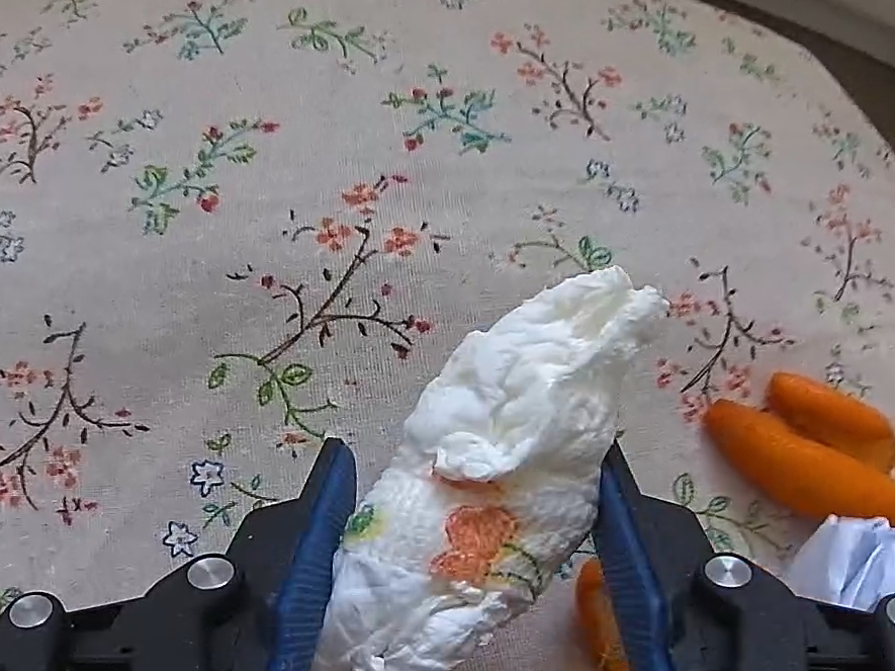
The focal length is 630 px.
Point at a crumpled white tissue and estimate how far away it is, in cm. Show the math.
Location: (503, 450)
Edge pixels: (402, 438), (582, 542)
Size in pixels = √((582 − 402)² + (542 − 438)²) = 208 px
Physical size ≈ 3.5 cm
Distance from the camera = focal length × physical size ÷ size in pixels = 630 × 3.5 ÷ 208 = 10.6 cm
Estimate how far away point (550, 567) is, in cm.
9.7
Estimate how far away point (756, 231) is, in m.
0.214
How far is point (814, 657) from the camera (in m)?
0.062
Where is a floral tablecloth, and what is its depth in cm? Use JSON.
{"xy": [119, 206], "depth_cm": 17.1}
